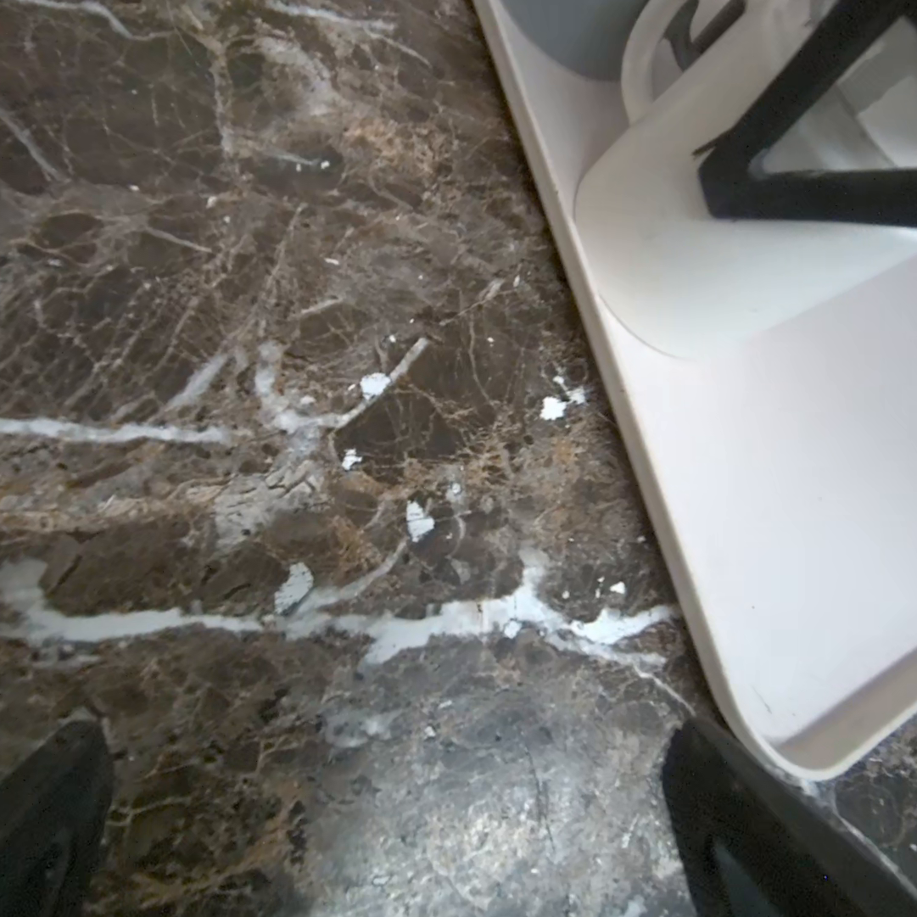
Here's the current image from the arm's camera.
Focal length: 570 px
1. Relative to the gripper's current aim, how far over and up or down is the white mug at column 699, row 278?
Right by 0.104 m, up by 0.048 m.
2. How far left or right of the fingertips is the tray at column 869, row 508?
Right by 0.204 m.
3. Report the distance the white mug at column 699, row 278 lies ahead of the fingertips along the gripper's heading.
0.122 m.
